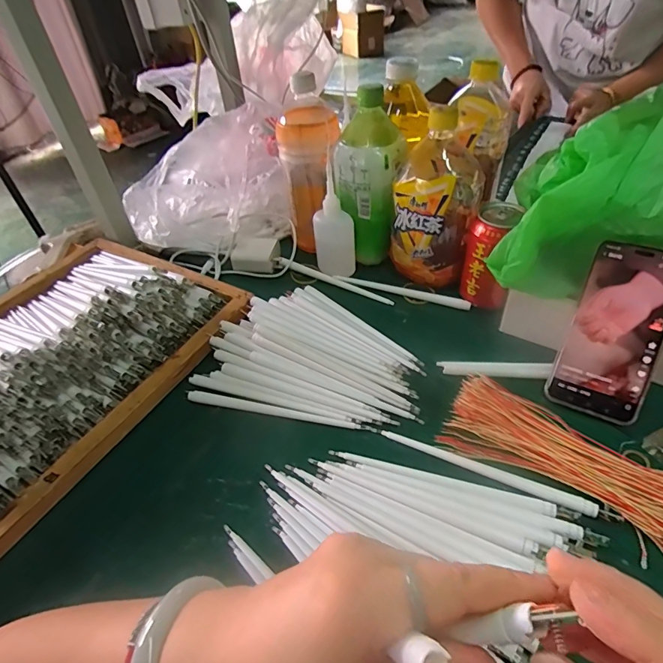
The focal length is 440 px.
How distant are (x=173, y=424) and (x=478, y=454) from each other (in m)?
0.296

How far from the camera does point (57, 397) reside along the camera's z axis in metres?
0.425

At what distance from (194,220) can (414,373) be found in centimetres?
42.5

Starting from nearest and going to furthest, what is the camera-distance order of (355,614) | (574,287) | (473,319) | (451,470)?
(355,614) → (451,470) → (574,287) → (473,319)

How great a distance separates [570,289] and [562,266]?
2.5 cm

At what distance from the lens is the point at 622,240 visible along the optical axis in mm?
412

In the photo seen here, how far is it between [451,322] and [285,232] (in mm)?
309

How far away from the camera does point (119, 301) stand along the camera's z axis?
0.492m

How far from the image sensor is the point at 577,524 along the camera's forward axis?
34.1 centimetres

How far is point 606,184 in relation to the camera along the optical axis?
1.126 ft

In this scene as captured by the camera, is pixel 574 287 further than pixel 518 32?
No

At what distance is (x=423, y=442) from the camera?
41.3cm

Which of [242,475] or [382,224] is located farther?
[382,224]

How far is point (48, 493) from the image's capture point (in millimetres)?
377

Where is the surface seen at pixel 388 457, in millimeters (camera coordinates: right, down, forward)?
(52, 116, 401)

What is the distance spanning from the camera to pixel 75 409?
0.425 meters

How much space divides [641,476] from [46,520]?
502 millimetres

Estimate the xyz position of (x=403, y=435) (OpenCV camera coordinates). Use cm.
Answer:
(7.0, 10.0, 41.8)

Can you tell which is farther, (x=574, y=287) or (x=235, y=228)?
(x=235, y=228)

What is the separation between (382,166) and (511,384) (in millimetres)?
286

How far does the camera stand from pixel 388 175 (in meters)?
0.520

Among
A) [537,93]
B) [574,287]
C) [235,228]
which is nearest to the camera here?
[574,287]

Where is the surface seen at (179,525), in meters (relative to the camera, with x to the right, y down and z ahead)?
(-0.127, 0.162, 0.363)
